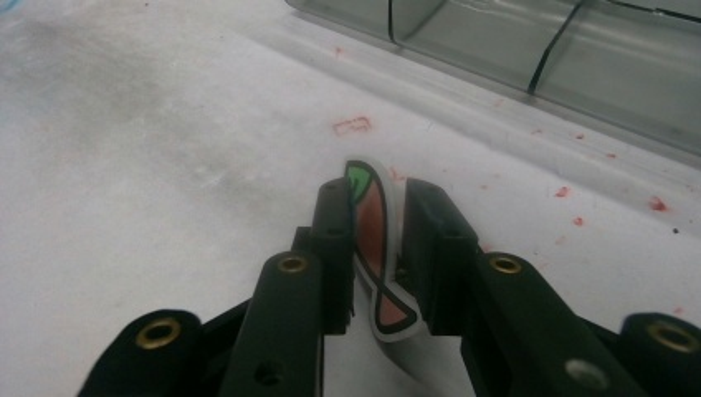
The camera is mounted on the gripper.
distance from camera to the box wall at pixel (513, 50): 0.150 meters
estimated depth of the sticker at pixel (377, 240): 0.095 meters
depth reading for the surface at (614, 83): 0.134 meters
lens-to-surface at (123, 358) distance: 0.052 meters
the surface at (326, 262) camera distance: 0.071 meters
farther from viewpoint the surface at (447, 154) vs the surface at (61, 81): The surface at (61, 81)
